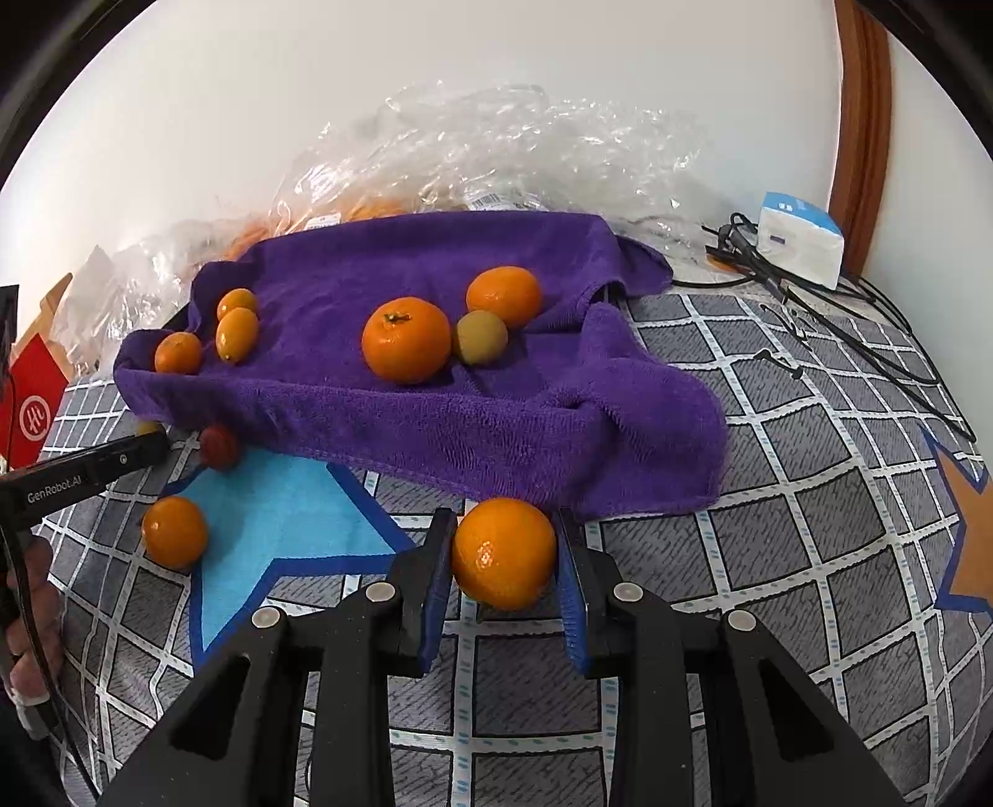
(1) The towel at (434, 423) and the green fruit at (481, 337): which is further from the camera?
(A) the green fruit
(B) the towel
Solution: (A) the green fruit
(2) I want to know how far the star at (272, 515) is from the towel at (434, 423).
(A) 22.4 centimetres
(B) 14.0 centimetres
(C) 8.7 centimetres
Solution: (C) 8.7 centimetres
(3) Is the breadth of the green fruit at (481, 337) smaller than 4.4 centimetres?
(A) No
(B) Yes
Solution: (B) Yes
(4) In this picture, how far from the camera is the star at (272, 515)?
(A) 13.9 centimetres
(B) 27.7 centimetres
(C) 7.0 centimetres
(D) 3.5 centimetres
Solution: (A) 13.9 centimetres
